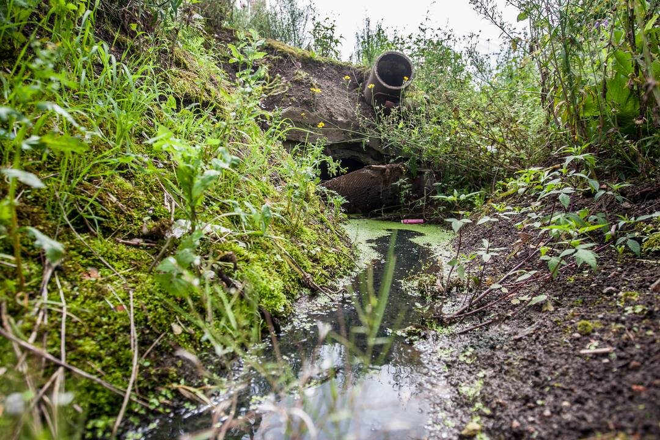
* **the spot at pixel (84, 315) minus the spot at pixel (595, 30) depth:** -45.1 cm.
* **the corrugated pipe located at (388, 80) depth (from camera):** 279.6 cm.
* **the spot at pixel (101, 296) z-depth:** 92.0 cm.
